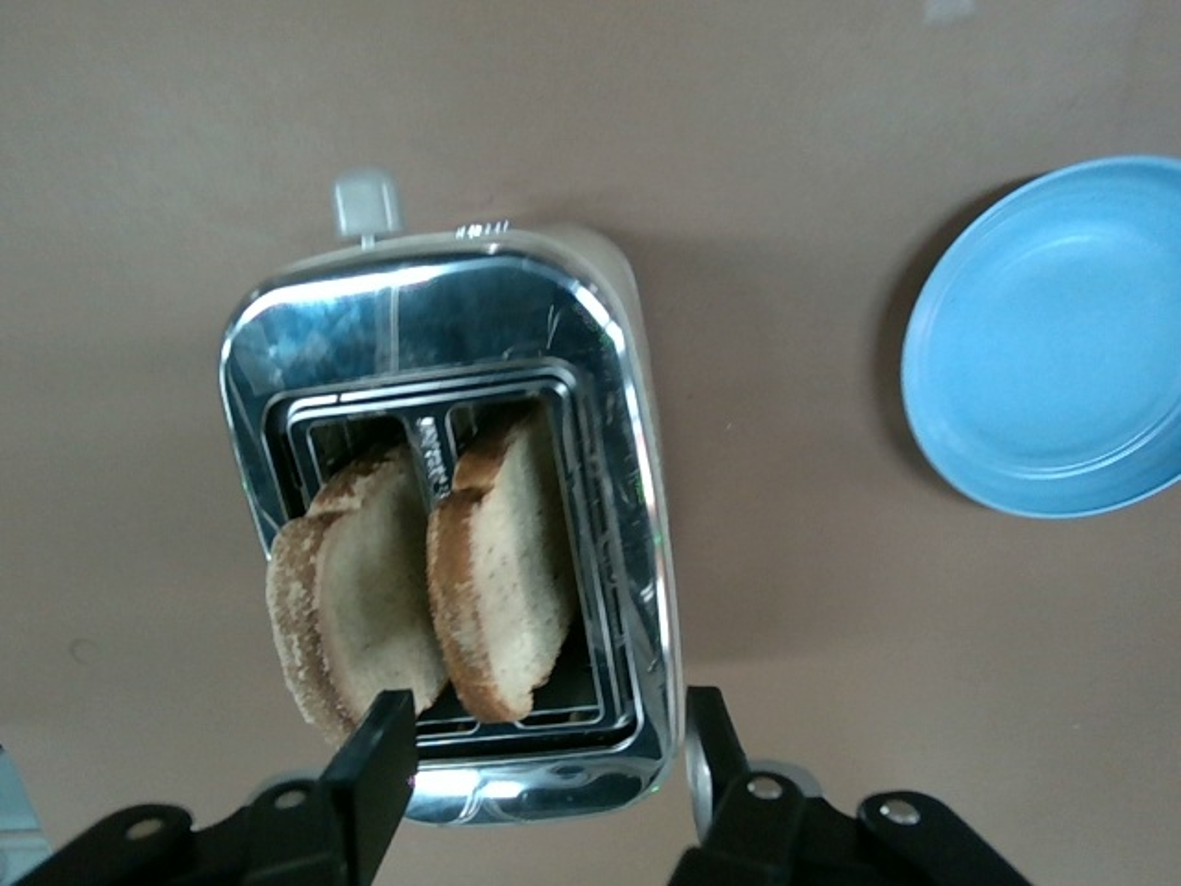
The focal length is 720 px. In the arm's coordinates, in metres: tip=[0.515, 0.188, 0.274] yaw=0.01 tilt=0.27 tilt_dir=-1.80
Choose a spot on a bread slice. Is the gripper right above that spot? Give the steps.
Bread slice: pixel (502, 586)
Where the gripper would land: (586, 521)
Error right in the image ≈ -0.026 m
Error up in the image ≈ -0.013 m
Image right, in the arm's axes = (cos(yaw), sin(yaw)) = (cos(0.01), sin(0.01)) = (1.000, 0.010)
Image up, in the arm's axes = (-sin(yaw), cos(yaw)) = (-0.010, 1.000)
Move = error right * image right + error up * image up = -0.026 * (1.000, 0.010) + (-0.013) * (-0.010, 1.000) = (-0.026, -0.013) m
Goal = tip + move = (0.515, 0.188) + (-0.026, -0.013) = (0.489, 0.175) m
Length of the move = sqrt((-0.026)^2 + (-0.013)^2) = 0.029 m
Lined up (within 0.02 m)? 0.029 >= 0.02, so no
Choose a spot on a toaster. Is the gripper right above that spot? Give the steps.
Toaster: pixel (388, 340)
Where the gripper would land: (586, 521)
Error right in the image ≈ -0.065 m
Error up in the image ≈ 0.068 m
Image right, in the arm's axes = (cos(yaw), sin(yaw)) = (cos(0.01), sin(0.01)) = (1.000, 0.010)
Image up, in the arm's axes = (-sin(yaw), cos(yaw)) = (-0.010, 1.000)
Move = error right * image right + error up * image up = -0.065 * (1.000, 0.010) + 0.068 * (-0.010, 1.000) = (-0.066, 0.067) m
Goal = tip + move = (0.515, 0.188) + (-0.066, 0.067) = (0.449, 0.255) m
Length of the move = sqrt((-0.066)^2 + 0.067^2) = 0.094 m
Lined up (within 0.02 m)? 0.094 >= 0.02, so no
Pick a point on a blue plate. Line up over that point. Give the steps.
Blue plate: pixel (1043, 333)
Where the gripper would land: (586, 521)
Error right in the image ≈ 0.246 m
Error up in the image ≈ 0.036 m
Image right, in the arm's axes = (cos(yaw), sin(yaw)) = (cos(0.01), sin(0.01)) = (1.000, 0.010)
Image up, in the arm's axes = (-sin(yaw), cos(yaw)) = (-0.010, 1.000)
Move = error right * image right + error up * image up = 0.246 * (1.000, 0.010) + 0.036 * (-0.010, 1.000) = (0.246, 0.038) m
Goal = tip + move = (0.515, 0.188) + (0.246, 0.038) = (0.761, 0.226) m
Length of the move = sqrt(0.246^2 + 0.038^2) = 0.249 m
Lined up before the move (within 0.02 m)? 0.249 >= 0.02, so no
